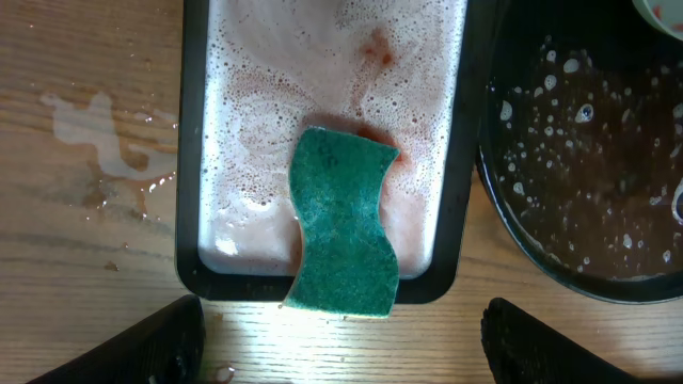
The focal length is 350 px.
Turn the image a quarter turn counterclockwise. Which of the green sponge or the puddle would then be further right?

the green sponge

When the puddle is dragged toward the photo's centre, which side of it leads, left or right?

right

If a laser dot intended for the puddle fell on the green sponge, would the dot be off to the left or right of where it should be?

right

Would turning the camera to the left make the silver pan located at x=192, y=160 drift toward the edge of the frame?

no

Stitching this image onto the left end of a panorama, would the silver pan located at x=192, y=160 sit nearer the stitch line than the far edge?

no

